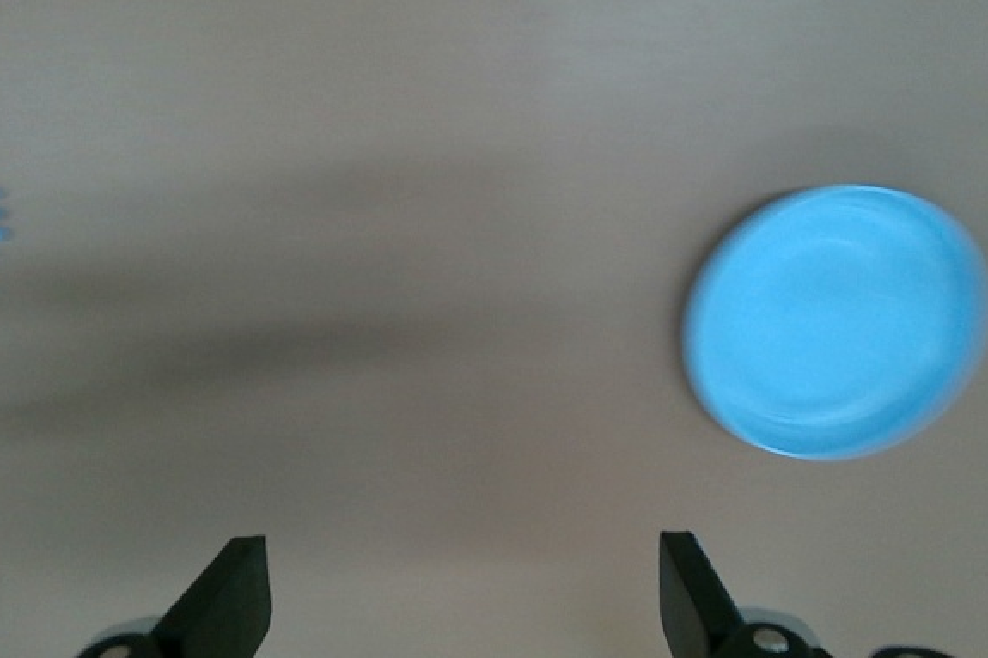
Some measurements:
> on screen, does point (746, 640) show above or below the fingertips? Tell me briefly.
Point (746, 640) appears below the fingertips in the photo.
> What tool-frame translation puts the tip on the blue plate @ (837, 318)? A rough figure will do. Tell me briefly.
25 cm to the right, 1 cm up and 30 cm forward, gripper frame.
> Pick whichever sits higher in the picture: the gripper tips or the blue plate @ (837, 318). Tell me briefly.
The blue plate @ (837, 318) is higher in the picture.
